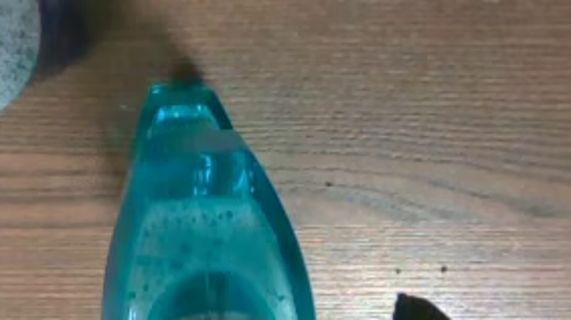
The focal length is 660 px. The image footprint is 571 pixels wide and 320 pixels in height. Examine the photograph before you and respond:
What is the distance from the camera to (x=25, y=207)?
0.23m

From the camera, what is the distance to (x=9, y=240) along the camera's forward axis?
0.769 feet

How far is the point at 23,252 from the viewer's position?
237mm

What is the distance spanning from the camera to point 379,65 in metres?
0.25

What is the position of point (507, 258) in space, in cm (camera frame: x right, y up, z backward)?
(8.2, -3.7, -27.5)

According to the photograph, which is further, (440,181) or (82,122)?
(440,181)

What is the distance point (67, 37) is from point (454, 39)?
0.461 feet

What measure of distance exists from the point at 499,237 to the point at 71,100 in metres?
0.17

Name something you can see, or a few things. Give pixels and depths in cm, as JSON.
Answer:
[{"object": "teal bottle", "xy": [209, 288], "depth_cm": 10.2}]

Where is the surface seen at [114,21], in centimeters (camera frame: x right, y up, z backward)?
(-6.1, 4.9, -22.5)

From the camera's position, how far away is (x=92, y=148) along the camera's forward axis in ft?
0.77

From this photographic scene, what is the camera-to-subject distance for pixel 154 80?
0.763 feet

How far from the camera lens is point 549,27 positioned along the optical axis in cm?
25.8

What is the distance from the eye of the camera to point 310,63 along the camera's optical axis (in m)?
0.24

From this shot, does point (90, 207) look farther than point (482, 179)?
No

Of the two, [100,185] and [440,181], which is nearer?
[100,185]

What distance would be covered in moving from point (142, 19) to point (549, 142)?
159 millimetres

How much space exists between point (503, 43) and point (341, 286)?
10.8 centimetres
